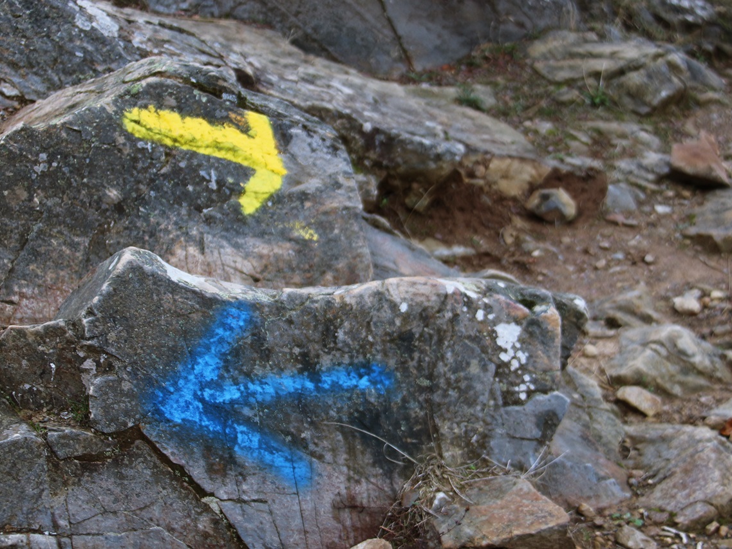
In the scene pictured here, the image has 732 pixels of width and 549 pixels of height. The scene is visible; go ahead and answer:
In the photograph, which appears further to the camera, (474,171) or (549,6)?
(549,6)

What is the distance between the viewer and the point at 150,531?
85.4 inches

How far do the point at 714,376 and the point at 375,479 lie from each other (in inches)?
95.9

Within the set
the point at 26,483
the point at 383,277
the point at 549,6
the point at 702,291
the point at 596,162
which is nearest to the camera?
the point at 26,483

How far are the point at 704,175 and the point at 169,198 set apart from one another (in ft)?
14.6

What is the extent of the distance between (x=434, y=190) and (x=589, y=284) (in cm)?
128

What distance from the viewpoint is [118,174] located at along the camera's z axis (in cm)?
289

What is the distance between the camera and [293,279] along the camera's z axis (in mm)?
3038

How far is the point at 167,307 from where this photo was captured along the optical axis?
7.28 feet

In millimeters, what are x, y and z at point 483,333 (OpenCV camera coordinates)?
(408, 206, 2467)

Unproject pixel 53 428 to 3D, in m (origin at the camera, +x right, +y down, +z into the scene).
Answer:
(-0.93, 0.46, 2.13)

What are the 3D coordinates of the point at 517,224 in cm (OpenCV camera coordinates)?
(117, -39, 543)

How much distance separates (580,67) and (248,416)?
18.2 feet

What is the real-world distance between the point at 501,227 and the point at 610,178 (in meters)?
1.14

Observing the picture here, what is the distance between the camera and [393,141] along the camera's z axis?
15.1ft

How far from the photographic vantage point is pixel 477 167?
17.7 feet

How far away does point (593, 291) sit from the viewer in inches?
194

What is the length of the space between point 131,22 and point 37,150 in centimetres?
191

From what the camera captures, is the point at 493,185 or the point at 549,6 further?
the point at 549,6

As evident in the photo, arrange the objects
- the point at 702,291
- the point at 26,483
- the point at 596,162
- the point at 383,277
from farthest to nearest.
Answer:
1. the point at 596,162
2. the point at 702,291
3. the point at 383,277
4. the point at 26,483

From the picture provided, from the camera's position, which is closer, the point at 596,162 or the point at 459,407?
the point at 459,407

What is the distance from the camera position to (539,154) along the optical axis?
5788 millimetres

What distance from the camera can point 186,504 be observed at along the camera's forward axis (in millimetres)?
2209
